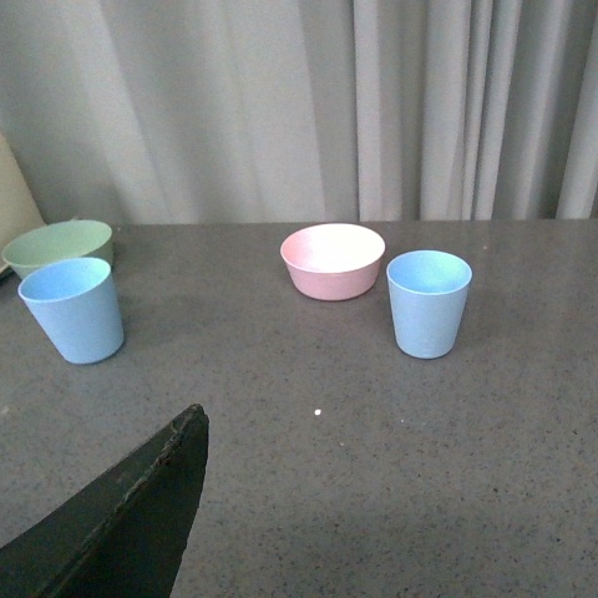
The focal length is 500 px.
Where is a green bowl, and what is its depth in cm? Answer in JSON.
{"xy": [44, 246], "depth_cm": 63.8}
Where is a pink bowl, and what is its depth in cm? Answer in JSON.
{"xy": [333, 261], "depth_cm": 63.1}
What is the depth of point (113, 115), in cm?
65.6
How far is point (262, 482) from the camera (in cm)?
35.9
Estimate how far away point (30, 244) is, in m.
0.629
